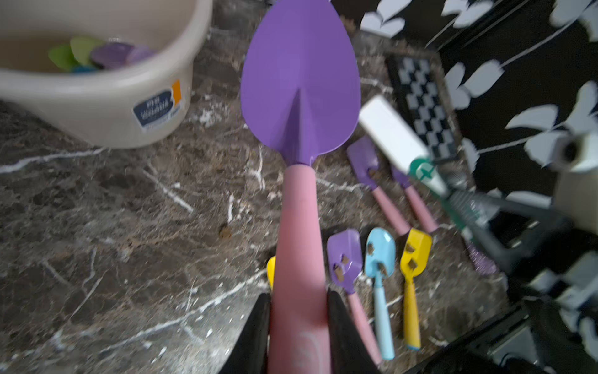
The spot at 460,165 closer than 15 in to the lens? no
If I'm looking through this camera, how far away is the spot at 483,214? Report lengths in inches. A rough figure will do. 8 in
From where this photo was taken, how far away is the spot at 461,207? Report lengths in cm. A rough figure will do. 22 cm
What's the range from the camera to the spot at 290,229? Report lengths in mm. 90 mm
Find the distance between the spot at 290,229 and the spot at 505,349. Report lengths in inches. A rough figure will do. 29 in
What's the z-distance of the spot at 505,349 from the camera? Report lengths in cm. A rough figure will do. 52 cm
